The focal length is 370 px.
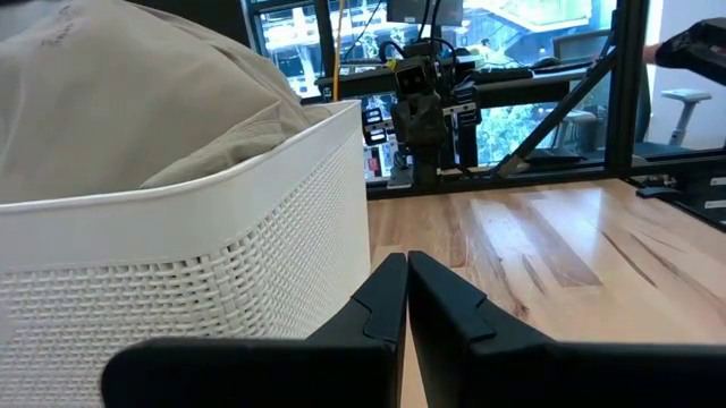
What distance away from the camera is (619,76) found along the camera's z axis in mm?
668

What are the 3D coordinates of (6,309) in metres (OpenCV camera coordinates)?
(-0.143, 0.041, 0.144)

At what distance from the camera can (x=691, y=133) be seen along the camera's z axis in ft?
6.575

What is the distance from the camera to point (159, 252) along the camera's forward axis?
12.6 centimetres

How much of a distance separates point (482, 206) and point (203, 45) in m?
0.574

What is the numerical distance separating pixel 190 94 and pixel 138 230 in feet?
0.254

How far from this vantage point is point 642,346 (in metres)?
0.035

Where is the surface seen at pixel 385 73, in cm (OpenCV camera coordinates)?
(5.7, -41.1, 111.8)

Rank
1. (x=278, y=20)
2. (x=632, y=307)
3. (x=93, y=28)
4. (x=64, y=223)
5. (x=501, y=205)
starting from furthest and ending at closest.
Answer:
(x=278, y=20)
(x=501, y=205)
(x=632, y=307)
(x=93, y=28)
(x=64, y=223)

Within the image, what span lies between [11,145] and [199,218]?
0.120 m

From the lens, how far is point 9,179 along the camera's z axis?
0.165 m

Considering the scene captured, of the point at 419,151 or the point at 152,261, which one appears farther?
the point at 419,151

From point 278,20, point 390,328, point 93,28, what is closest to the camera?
point 390,328

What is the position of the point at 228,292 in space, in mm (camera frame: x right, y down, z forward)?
(-52, 32, 138)

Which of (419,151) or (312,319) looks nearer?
(312,319)

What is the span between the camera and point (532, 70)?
1100 millimetres

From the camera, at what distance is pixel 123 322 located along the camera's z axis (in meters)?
0.140

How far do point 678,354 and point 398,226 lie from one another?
0.614 metres

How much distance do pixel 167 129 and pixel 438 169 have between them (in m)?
0.658

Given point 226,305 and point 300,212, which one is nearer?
point 226,305

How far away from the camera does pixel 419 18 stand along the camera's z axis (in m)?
1.166

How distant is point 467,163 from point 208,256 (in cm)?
79.6

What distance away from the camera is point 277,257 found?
0.554 ft
